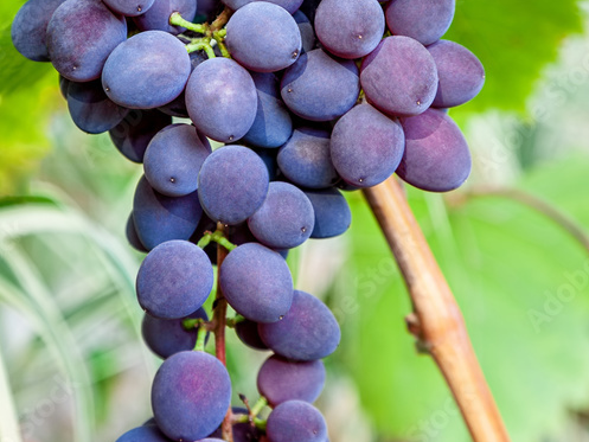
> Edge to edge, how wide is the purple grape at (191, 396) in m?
0.018m
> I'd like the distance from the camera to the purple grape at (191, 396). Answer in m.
0.288m
